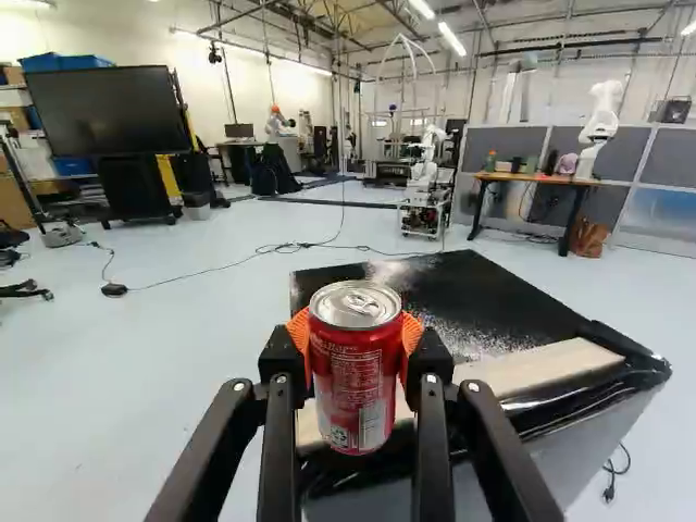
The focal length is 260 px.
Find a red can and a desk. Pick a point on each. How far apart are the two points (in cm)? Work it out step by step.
Red can: at (353, 381), depth ≈ 14.7 cm
Desk: at (533, 179), depth ≈ 259.5 cm
Gap across the image ≈ 200.7 cm
Depth gap = 259.5 - 14.7 = 244.8 cm
Total distance = √(gap across the image² + depth gap²) = √(200.7² + 244.8²) = 316.6 cm
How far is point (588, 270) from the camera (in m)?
2.38
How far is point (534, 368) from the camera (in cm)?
33.3
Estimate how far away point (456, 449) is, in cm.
26.4
